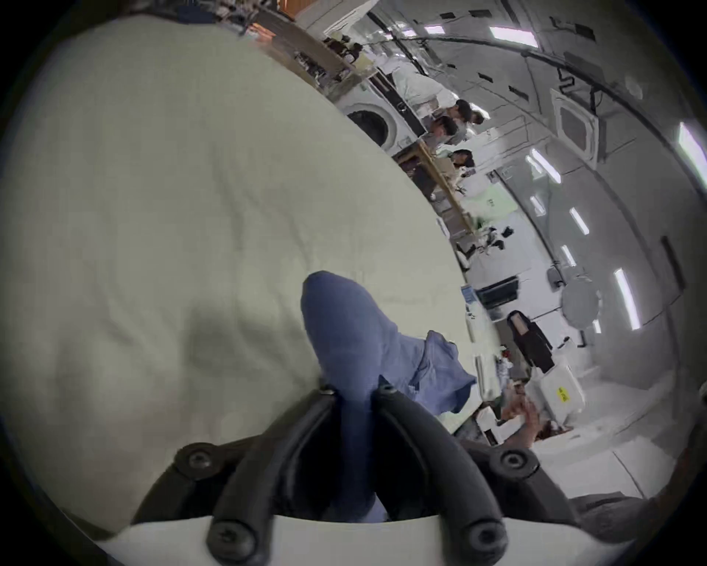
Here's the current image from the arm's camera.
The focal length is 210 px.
What's the depth to the surface at column 203, row 352?
=> 11.7 centimeters or so.
What's the depth to the surface at column 185, row 277?
=> 12.2 centimeters or so.
What's the depth to the surface at column 219, row 360?
=> 12.4 centimeters or so.
What's the depth to the surface at column 292, row 119?
=> 32.0 centimeters or so.
What's the depth to the surface at column 231, row 222?
=> 16.7 centimeters or so.
What's the depth to the surface at column 227, row 118?
=> 19.0 centimeters or so.
